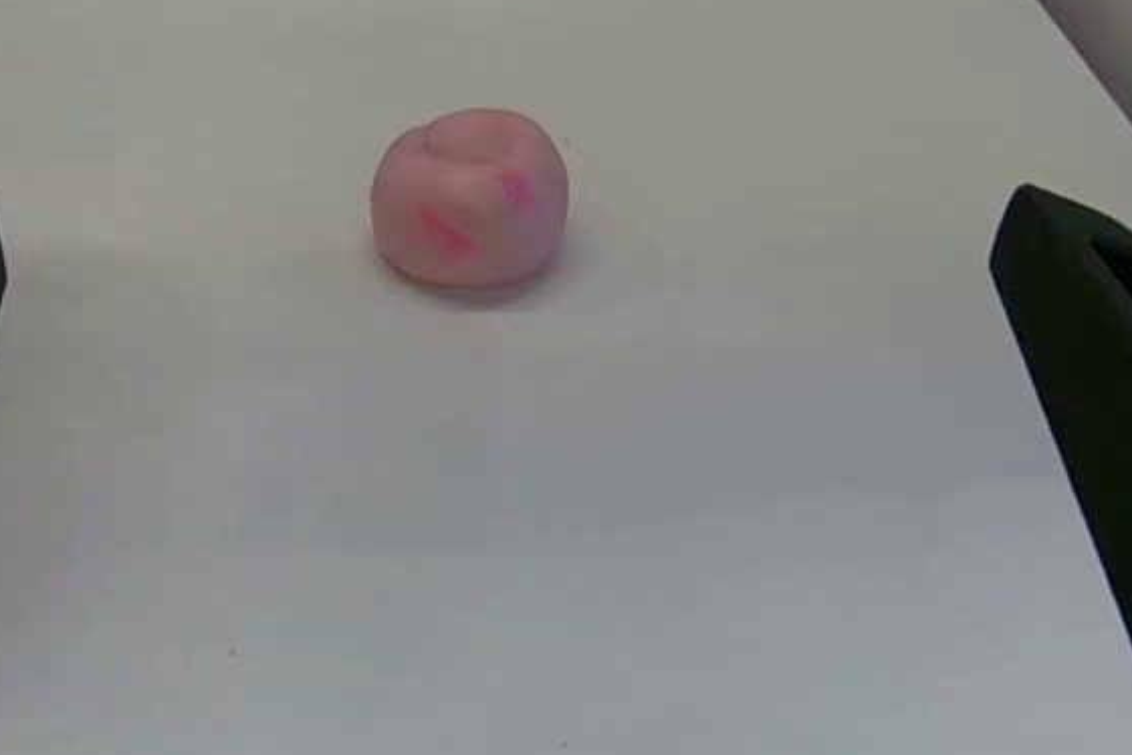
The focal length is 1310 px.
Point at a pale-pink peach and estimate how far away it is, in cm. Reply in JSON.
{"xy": [467, 178], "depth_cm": 39.2}
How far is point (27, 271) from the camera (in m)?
0.434
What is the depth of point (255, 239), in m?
0.445
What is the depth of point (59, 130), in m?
0.501
